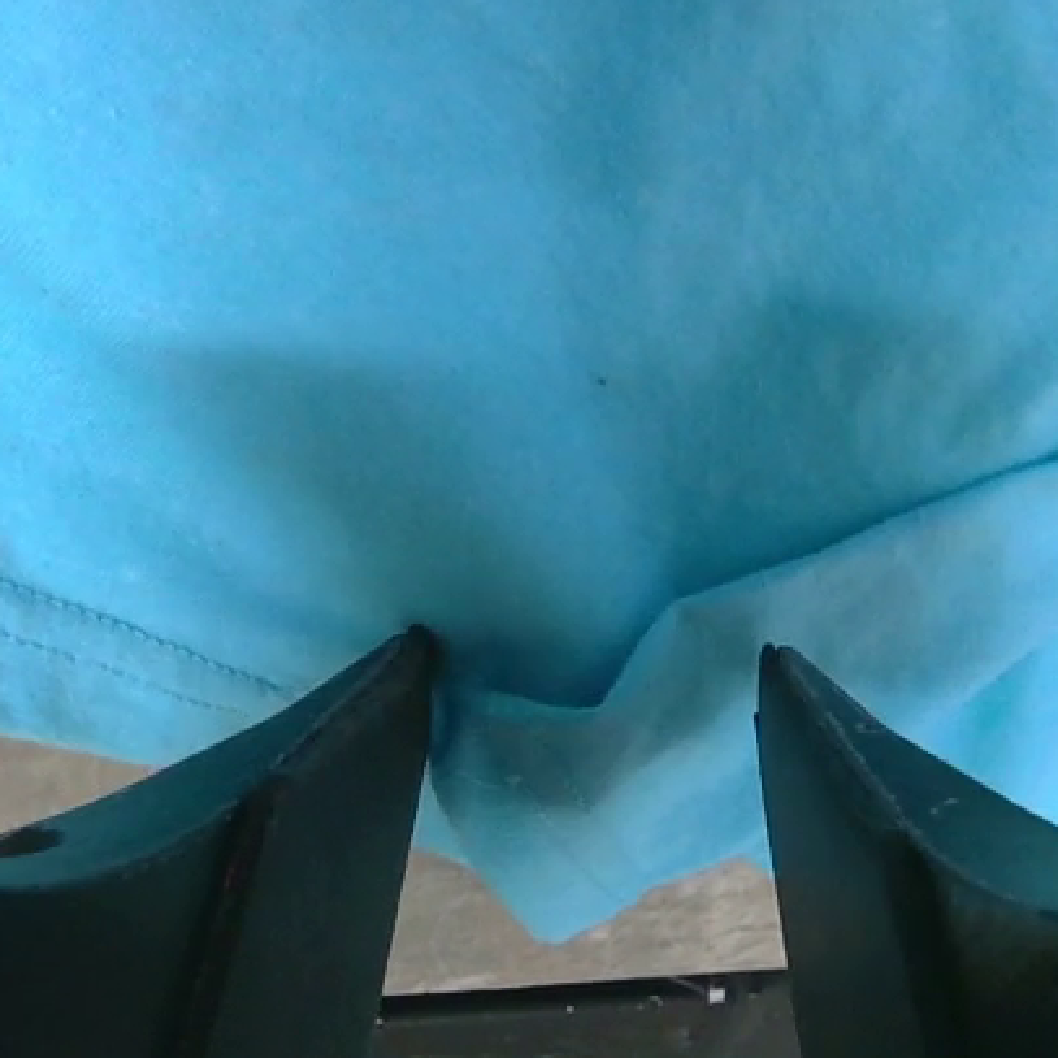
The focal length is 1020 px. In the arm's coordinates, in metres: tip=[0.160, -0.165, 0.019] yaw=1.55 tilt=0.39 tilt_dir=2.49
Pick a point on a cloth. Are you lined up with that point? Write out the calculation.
Cloth: at (944, 302)
Going straight down, the gripper lands at: (582, 629)
Gap right in the image: about 0.051 m
Gap up in the image: about 0.049 m
Image right, in the arm's axes = (cos(yaw), sin(yaw)) = (cos(1.55), sin(1.55)) = (0.021, 1.000)
Image up, in the arm's axes = (-sin(yaw), cos(yaw)) = (-1.000, 0.021)
Move = gap right * image right + gap up * image up = 0.051 * (0.021, 1.000) + 0.049 * (-1.000, 0.021) = (-0.048, 0.052) m
Goal = tip + move = (0.160, -0.165) + (-0.048, 0.052) = (0.112, -0.113) m
Length of the move = sqrt((-0.048)^2 + 0.052^2) = 0.071 m
Lined up (within 0.02 m)? 0.071 >= 0.02, so no
